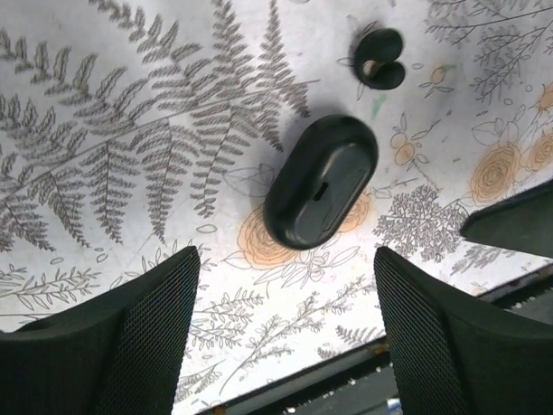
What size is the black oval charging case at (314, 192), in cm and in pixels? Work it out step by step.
Physical span ≈ 6.3 cm
Endpoints: (283, 244), (358, 120)
Span in pixels = sqrt((358 - 283)^2 + (244 - 120)^2) = 145 px
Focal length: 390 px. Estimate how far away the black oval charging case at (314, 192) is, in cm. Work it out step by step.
Distance = focal length * physical span / span in pixels = 390 * 6.3 / 145 = 16.9 cm
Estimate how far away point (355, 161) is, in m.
0.17
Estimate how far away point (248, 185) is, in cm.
17.9
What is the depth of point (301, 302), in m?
0.23
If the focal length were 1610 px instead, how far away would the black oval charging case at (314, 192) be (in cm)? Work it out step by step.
Distance = focal length * physical span / span in pixels = 1610 * 6.3 / 145 = 70.0 cm
